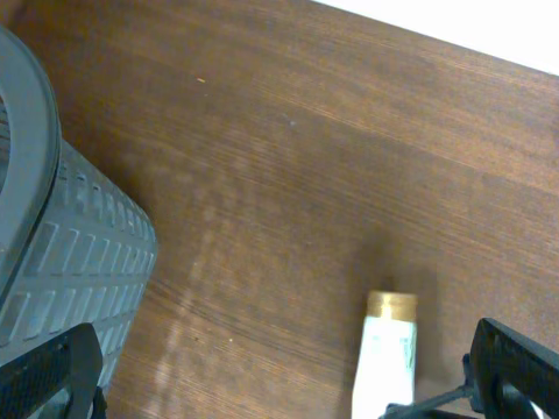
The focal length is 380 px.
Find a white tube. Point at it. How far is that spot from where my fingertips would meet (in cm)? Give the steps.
Where the fingertips would meet: at (284, 343), depth ≈ 9.5 cm
White tube: at (384, 377), depth ≈ 35.7 cm
Ahead = object depth − fingertip depth = 35.7 − 9.5 = 26.2 cm
Right of the fingertips ≈ 9.3 cm
Down from the fingertips ≈ 12.5 cm
Total distance = √(ahead² + right² + down²) = √(26.2² + 9.3² + 12.5²) = 30.5 cm
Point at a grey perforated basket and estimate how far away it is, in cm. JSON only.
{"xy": [43, 289], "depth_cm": 20.1}
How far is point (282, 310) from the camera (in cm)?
40.6
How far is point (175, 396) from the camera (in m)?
0.391
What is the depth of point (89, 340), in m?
0.092
